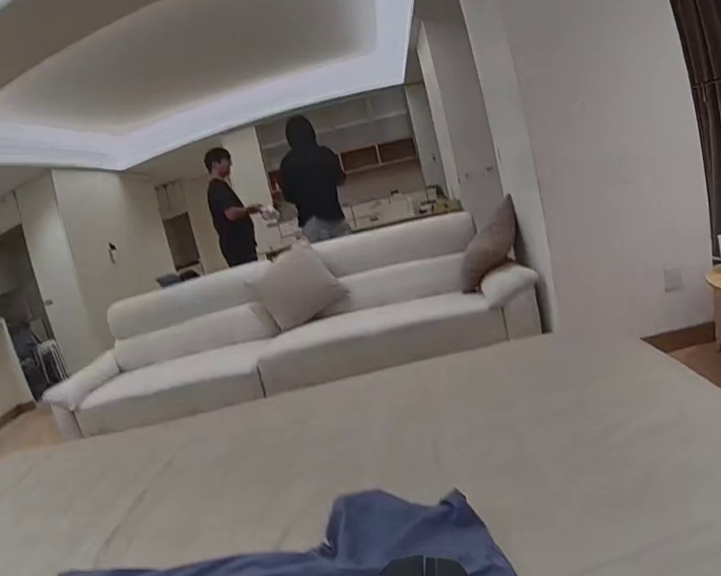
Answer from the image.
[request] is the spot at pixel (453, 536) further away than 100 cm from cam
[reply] No
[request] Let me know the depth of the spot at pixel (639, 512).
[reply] Approx. 42.8 cm
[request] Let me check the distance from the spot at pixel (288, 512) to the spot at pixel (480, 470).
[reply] Approx. 29.2 cm
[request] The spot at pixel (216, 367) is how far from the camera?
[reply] Approx. 227.5 cm
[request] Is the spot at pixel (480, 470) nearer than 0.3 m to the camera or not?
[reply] No
